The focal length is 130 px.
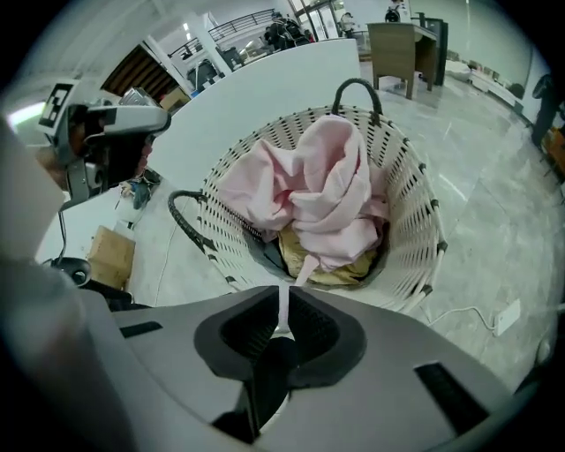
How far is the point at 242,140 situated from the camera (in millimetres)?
341

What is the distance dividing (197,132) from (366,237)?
760 millimetres

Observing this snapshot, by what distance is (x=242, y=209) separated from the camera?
28.1cm

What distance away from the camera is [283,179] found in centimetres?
25.2

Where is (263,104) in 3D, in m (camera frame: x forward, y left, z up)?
(0.542, 0.103, 0.580)

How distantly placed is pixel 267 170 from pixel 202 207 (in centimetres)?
13.7

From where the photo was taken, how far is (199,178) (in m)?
0.660

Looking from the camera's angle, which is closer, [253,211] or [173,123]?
[253,211]

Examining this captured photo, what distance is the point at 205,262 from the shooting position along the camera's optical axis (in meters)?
0.886

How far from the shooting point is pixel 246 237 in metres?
0.318

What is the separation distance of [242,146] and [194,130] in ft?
1.254

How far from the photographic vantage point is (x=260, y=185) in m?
0.250

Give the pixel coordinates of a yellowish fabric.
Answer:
(333, 276)

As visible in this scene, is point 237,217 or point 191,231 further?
point 237,217

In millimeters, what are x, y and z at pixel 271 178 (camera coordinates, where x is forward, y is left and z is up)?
(243, 24, 79)

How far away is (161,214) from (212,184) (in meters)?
1.497

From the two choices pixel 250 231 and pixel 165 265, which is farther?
pixel 165 265

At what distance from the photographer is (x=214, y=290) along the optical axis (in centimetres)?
79.2
